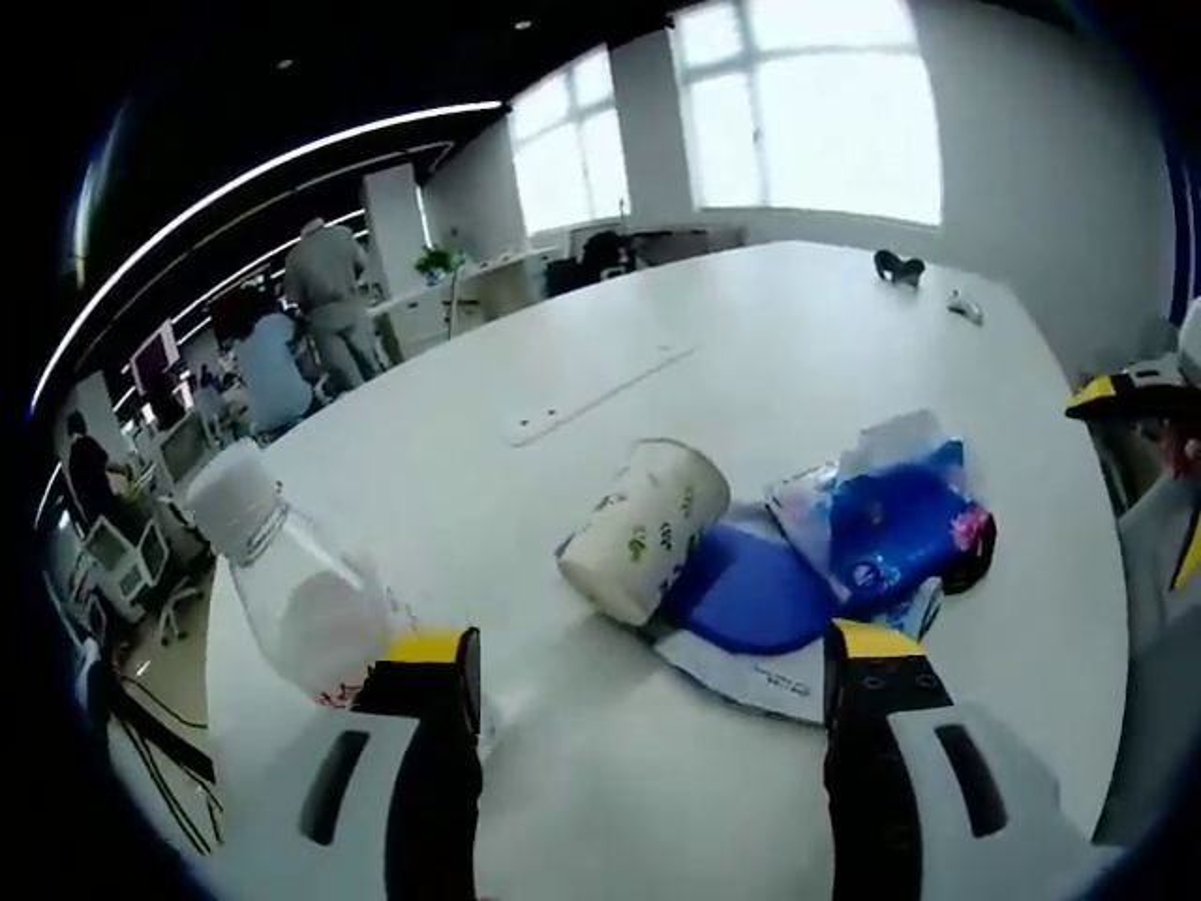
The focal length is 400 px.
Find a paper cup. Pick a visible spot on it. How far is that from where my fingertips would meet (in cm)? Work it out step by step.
Where the fingertips would meet: at (630, 616), depth ≈ 12.4 cm
Paper cup: at (623, 562), depth ≈ 17.3 cm
Forward = object depth − fingertip depth = 17.3 − 12.4 = 4.9 cm
Right of the fingertips ≈ -0.4 cm
Down from the fingertips ≈ -0.7 cm
Distance = √(forward² + right² + down²) = √(4.9² + (-0.4)² + (-0.7)²) = 5.0 cm
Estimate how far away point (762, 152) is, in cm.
188.4
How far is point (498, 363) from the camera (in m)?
0.622
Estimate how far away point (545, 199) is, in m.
3.400
